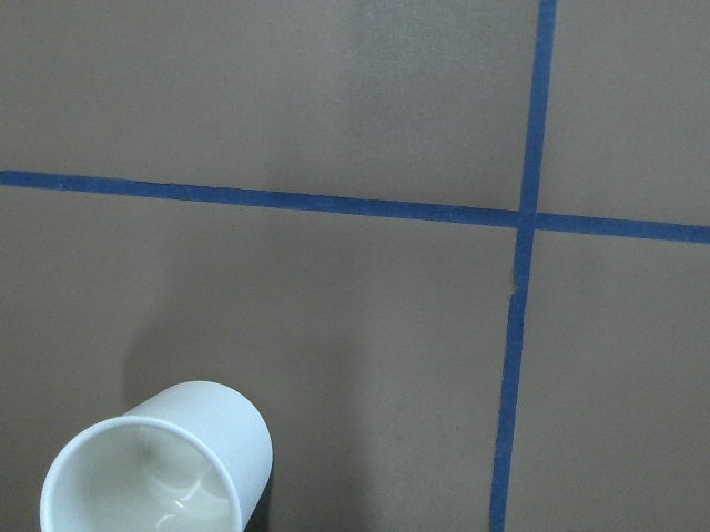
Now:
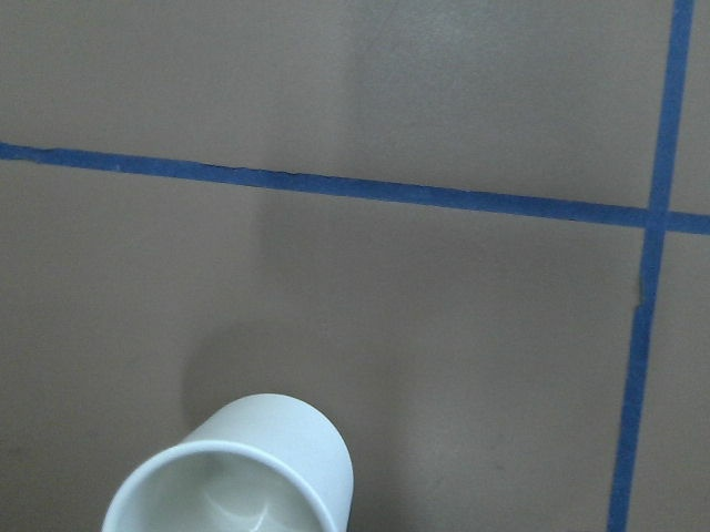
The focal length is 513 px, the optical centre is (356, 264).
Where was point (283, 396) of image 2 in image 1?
[210, 382]
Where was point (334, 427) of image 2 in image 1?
[255, 408]
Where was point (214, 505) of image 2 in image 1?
[153, 479]
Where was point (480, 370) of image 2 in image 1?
[382, 354]
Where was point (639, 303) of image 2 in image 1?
[514, 292]
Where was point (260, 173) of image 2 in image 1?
[186, 188]
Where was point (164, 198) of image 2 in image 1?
[103, 212]
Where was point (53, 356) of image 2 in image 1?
[8, 354]
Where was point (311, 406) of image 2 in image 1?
[235, 390]
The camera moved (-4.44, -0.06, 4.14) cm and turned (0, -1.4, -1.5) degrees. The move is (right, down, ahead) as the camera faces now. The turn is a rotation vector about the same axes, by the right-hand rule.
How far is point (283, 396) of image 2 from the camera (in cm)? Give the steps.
In image 1: (210, 382)
Lens distortion: small
With the camera's turn undone = (210, 382) rotated by (0, 1.4, 1.5) degrees = (220, 378)
Parallax in x = 220 − 283 = -63 px
Pixels from centre = 220 − 356 = -136 px
Depth = (focal length × move right − pixels from centre × move ahead) ÷ parallax = (513 × (-4.44) − (-136) × 4.14) ÷ (-63) = (-2277.72 − (-563.04)) ÷ (-63) = -1714.68 ÷ (-63) = 27.2 cm
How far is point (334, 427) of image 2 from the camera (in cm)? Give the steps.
In image 1: (255, 408)
Lens distortion: small
With the camera's turn undone = (255, 408) rotated by (0, 1.4, 1.5) degrees = (264, 405)
Parallax in x = 264 − 334 = -70 px
Pixels from centre = 264 − 356 = -92 px
Depth = (focal length × move right − pixels from centre × move ahead) ÷ parallax = (513 × (-4.44) − (-92) × 4.14) ÷ (-70) = (-2277.72 − (-380.88)) ÷ (-70) = -1896.84 ÷ (-70) = 27.1 cm
